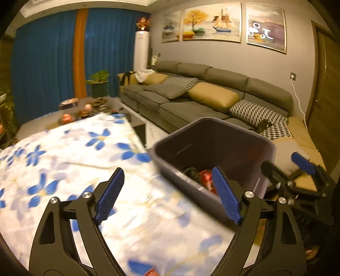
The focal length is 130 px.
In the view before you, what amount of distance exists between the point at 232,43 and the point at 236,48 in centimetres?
10.6

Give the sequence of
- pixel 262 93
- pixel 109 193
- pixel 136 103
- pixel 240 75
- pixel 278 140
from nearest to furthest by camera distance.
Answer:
pixel 109 193, pixel 278 140, pixel 262 93, pixel 240 75, pixel 136 103

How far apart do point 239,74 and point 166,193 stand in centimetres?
179.0

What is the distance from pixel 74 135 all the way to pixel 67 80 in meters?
2.83

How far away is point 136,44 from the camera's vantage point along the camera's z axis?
99.39 inches

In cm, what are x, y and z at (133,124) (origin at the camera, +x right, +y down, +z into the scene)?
(-26.4, -7.5, 94.6)

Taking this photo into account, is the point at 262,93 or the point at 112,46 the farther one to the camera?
the point at 112,46

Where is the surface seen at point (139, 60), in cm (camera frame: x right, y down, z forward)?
(-70.1, -179.6, 272.1)

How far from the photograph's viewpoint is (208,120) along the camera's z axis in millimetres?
374

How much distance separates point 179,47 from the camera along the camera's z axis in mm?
2186

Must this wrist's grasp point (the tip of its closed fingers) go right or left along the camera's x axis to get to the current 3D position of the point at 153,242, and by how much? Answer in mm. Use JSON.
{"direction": "left", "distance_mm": 20}

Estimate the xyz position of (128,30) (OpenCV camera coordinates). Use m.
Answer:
(-1.008, -2.607, 2.328)

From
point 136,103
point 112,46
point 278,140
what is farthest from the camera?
point 112,46

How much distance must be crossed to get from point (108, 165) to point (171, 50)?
2.84m

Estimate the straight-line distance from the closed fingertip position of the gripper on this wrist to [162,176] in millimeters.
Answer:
127

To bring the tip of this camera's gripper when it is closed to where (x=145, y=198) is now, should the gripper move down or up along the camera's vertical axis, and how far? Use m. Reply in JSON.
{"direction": "down", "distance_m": 0.075}

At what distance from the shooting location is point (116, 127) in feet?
1.33

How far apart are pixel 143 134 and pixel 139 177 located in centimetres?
79.6

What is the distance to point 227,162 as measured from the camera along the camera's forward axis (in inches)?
14.73

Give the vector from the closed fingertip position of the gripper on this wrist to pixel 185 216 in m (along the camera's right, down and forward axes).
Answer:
(0.027, 0.096, 0.046)

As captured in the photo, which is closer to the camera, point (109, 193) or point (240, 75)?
point (109, 193)

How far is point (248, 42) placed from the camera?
47.47 inches

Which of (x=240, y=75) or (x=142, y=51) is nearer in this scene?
(x=240, y=75)

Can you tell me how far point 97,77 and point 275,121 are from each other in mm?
1793

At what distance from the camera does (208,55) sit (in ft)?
5.88

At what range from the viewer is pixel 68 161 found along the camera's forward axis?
0.24 m

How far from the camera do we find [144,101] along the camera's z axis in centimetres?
176.1
